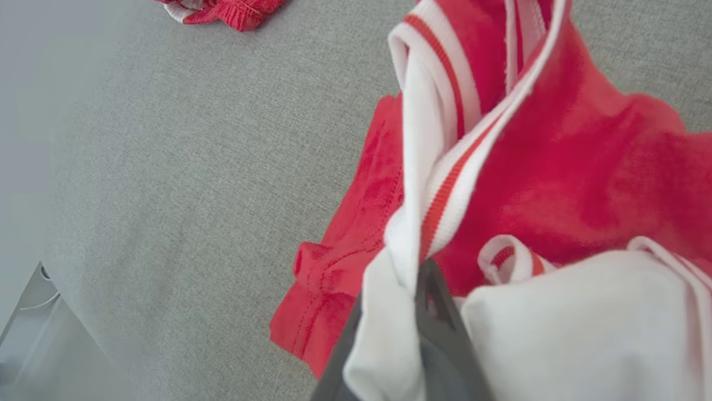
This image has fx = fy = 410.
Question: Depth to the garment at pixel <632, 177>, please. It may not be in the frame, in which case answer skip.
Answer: 11.4 centimetres

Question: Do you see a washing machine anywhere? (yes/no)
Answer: no

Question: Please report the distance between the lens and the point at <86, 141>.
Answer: 38.1 centimetres

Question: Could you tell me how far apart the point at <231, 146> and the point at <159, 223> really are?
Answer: 7.5 centimetres

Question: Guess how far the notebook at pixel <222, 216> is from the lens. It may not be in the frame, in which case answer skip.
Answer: skip

